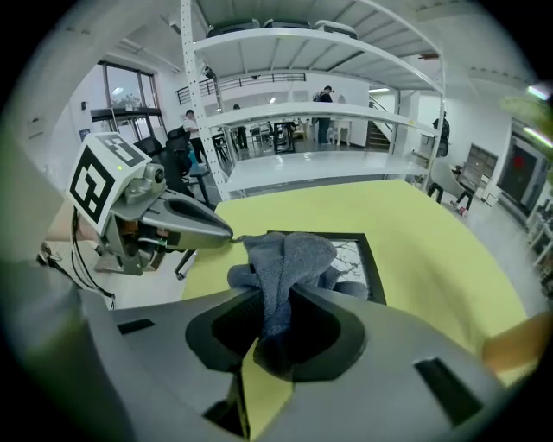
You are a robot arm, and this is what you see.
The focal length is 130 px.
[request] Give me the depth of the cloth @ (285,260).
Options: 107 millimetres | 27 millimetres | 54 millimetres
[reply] 107 millimetres
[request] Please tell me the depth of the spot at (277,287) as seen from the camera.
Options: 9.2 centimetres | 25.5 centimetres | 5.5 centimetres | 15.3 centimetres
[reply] 9.2 centimetres
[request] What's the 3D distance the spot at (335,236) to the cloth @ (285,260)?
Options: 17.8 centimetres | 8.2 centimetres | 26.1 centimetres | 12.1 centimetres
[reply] 12.1 centimetres
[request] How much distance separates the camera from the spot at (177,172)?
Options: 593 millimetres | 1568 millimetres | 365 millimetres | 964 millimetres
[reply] 964 millimetres
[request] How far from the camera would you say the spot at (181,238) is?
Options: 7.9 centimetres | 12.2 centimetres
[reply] 12.2 centimetres
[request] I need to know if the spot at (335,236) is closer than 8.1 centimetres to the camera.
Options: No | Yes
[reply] No
